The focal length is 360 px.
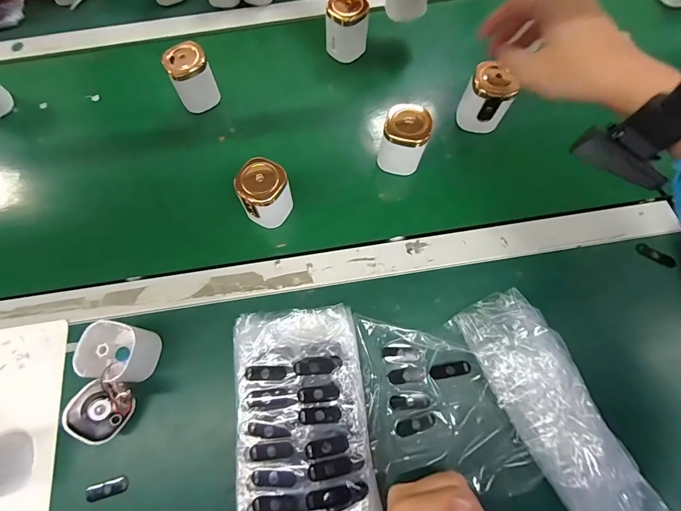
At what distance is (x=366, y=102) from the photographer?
2.069ft

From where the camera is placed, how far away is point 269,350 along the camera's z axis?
1.201 feet

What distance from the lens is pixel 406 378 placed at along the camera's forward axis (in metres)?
0.397

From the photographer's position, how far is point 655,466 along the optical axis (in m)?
0.392

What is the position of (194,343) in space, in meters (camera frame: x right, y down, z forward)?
(-0.203, 0.120, 0.487)

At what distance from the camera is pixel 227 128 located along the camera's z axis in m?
0.596

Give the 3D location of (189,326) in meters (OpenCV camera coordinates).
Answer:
(-0.210, 0.097, 0.486)

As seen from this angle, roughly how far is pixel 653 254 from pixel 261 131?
57.9 centimetres

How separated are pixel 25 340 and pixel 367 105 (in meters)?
0.597

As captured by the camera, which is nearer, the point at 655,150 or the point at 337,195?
the point at 655,150

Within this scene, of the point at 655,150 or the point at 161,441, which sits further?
the point at 161,441

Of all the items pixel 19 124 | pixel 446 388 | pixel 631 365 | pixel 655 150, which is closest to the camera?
pixel 655 150

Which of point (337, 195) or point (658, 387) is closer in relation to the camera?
point (658, 387)

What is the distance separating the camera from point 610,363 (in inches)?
17.30

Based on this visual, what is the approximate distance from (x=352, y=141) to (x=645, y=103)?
0.446 metres

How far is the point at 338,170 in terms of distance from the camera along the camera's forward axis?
67.8 centimetres

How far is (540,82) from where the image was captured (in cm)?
32.9

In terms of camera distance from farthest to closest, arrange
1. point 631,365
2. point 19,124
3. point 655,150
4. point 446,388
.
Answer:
point 19,124 → point 631,365 → point 446,388 → point 655,150

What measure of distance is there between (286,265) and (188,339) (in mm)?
180

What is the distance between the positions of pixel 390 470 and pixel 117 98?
0.612 meters

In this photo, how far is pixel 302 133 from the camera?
647mm

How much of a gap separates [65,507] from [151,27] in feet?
2.128

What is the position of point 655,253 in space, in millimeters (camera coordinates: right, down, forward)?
(363, -4, 448)
